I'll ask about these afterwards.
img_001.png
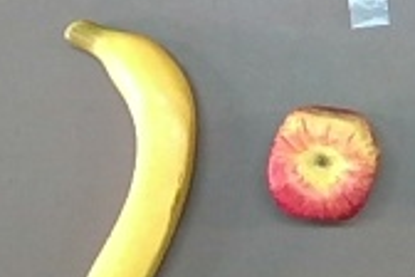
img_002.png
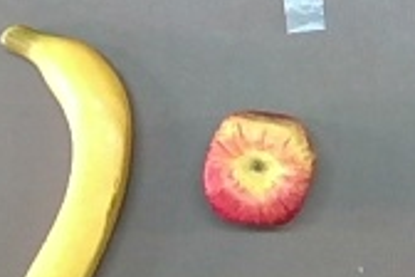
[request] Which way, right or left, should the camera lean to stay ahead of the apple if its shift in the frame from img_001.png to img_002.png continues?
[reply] left
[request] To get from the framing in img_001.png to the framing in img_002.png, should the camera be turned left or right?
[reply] right
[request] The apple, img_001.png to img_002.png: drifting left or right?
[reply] left
